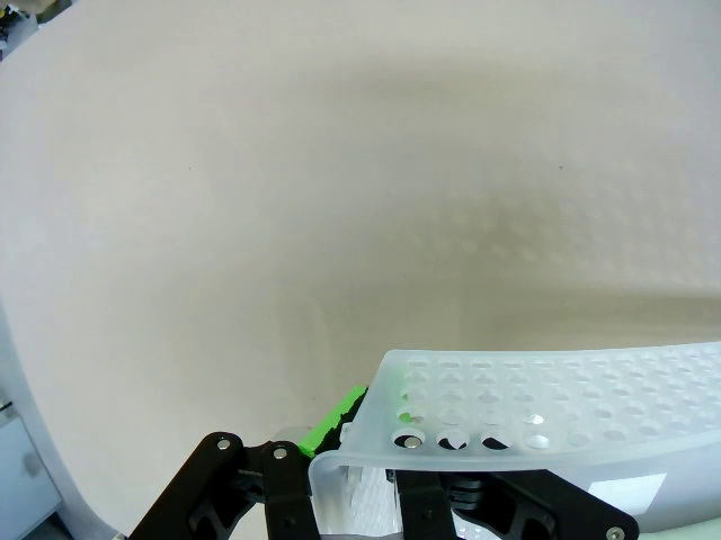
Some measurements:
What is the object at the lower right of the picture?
It is a translucent plastic basket or bin with rows of holes in it.

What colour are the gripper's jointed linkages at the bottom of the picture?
The jointed linkages are black.

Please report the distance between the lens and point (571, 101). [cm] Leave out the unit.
13.7

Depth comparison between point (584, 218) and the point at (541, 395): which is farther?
point (584, 218)

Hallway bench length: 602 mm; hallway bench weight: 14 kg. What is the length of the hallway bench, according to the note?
602 mm

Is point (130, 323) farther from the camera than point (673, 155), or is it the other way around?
point (130, 323)

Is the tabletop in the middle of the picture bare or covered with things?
The middle of the tabletop is bare, apart from a few tiny specks.

